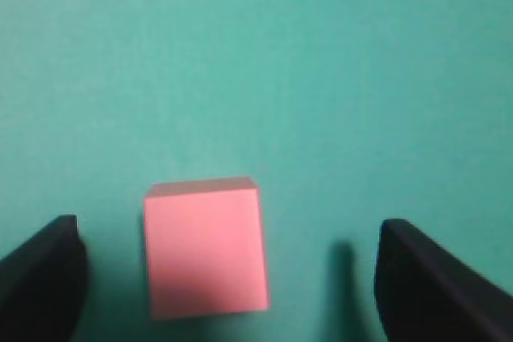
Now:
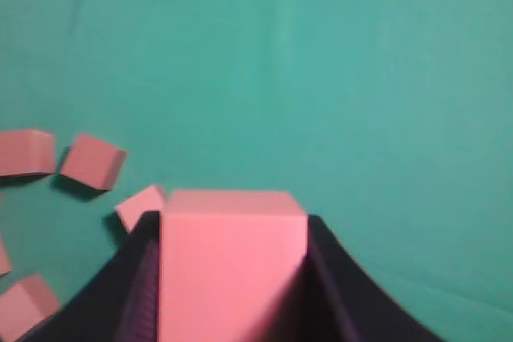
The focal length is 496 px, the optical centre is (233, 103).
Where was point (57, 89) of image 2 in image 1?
out of view
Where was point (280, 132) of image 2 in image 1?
out of view
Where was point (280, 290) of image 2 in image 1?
moved
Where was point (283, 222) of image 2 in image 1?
moved
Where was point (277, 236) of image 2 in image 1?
moved
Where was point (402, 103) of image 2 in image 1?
out of view
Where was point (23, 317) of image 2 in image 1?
out of view
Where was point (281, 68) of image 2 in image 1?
out of view
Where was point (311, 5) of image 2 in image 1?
out of view
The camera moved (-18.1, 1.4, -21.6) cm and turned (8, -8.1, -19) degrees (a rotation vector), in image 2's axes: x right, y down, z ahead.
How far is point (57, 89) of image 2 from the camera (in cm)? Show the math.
Same point in image 1: out of view, so can't triangulate
Depth by eye ≈ 39.3 cm
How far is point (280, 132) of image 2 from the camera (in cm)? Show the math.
Same point in image 1: out of view, so can't triangulate
Depth by eye ≈ 37.5 cm
